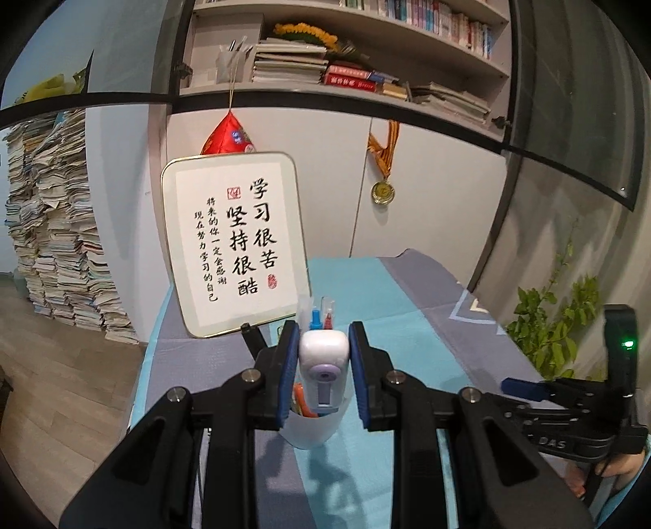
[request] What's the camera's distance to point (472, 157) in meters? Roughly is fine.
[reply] Roughly 0.63 m
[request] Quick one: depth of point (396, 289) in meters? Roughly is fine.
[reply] Roughly 0.46 m
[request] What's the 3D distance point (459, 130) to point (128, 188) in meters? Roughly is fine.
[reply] Roughly 0.95 m
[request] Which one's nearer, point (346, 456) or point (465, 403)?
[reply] Point (465, 403)
